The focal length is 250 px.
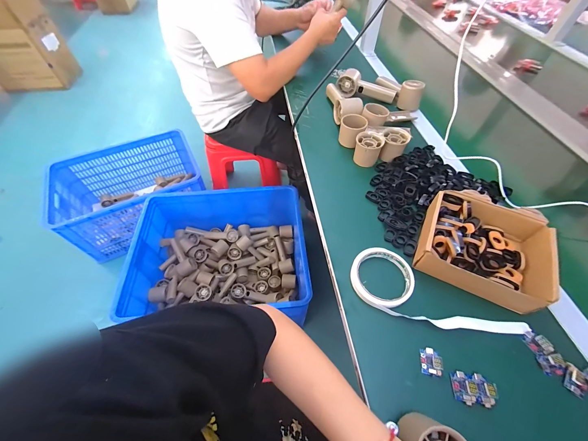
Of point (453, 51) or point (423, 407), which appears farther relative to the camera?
point (453, 51)

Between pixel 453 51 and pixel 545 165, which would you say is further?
pixel 545 165

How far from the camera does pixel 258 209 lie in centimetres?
113.2

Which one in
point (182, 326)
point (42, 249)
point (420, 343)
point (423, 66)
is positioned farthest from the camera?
point (423, 66)

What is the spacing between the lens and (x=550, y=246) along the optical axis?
1.198ft

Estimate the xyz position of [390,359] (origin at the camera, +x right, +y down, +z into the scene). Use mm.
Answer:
(129, 185, 336)

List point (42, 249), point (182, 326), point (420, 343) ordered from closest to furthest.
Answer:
point (182, 326), point (420, 343), point (42, 249)

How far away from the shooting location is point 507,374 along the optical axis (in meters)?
0.317

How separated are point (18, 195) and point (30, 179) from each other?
0.478 ft

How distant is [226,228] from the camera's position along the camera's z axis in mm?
1100

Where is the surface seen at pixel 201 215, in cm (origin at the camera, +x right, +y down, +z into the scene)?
(-40.4, -2.4, 110.7)

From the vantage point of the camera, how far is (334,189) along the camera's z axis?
508 mm

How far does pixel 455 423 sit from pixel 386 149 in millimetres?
457

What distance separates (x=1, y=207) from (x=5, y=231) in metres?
0.121

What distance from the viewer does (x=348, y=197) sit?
0.496 metres

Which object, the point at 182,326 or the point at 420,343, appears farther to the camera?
the point at 420,343

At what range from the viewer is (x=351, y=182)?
51.4cm

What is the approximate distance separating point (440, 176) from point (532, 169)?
3.175 feet

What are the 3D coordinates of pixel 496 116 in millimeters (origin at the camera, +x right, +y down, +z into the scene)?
(931, -475, 1158)

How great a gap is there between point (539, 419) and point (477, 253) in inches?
8.10

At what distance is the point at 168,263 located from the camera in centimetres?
96.5

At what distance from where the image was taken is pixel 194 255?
3.250 feet

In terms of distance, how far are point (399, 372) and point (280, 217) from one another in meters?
0.870
